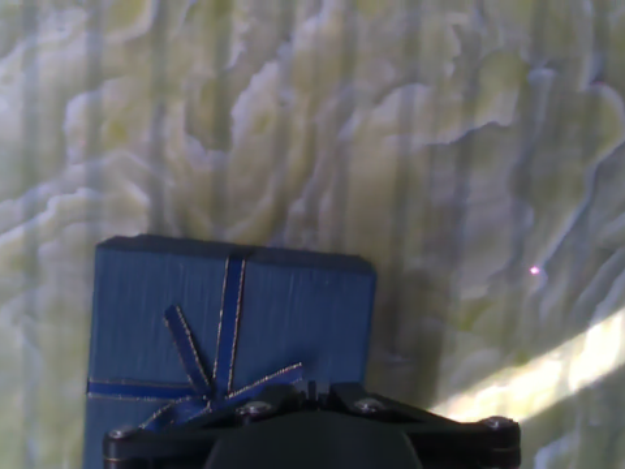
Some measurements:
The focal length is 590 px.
Query: Tell me how far into the scene point 574,198 sits, measured from the camera.
a. 11.2 centimeters b. 38.3 centimeters c. 70.8 centimeters d. 20.7 centimeters
Result: b
Query: Point 121,375 closer than point 529,321?
a. No b. Yes
Result: b
Query: Next: point 244,375 or point 610,41, which is closer to the camera?
a. point 244,375 b. point 610,41
Result: a
Query: What's the straight distance from point 244,375 over to point 529,321?
a. 19.7 centimeters b. 40.2 centimeters c. 4.7 centimeters d. 9.7 centimeters
Result: a
Query: Please tell me the depth of point 67,340 as seen from the camera.
a. 19.8 centimeters b. 39.3 centimeters c. 77.9 centimeters d. 10.0 centimeters
Result: b
Query: Point 121,375 is how far from point 189,368?
a. 1.9 centimeters b. 12.9 centimeters c. 6.9 centimeters d. 3.6 centimeters
Result: d
Query: Estimate the distance from the camera to point 189,368.
a. 17.1 centimeters b. 31.8 centimeters
Result: b
Query: Measure the straight-line distance from point 610,41 to point 574,198.
a. 10.2 centimeters b. 4.7 centimeters c. 2.2 centimeters d. 22.0 centimeters
Result: a
